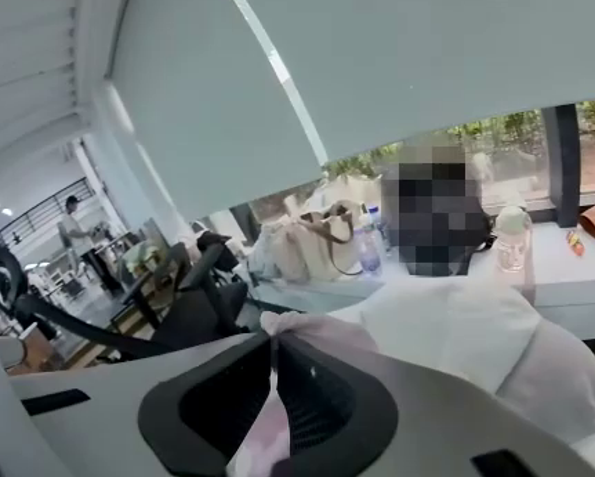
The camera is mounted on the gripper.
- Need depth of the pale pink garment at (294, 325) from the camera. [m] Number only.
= 0.109
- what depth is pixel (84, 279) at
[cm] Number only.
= 264.4
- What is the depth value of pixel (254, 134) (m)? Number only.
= 0.880
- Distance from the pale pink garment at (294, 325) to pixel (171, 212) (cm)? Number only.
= 222.6
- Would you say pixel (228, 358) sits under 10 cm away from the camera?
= Yes.
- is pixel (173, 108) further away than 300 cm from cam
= No.
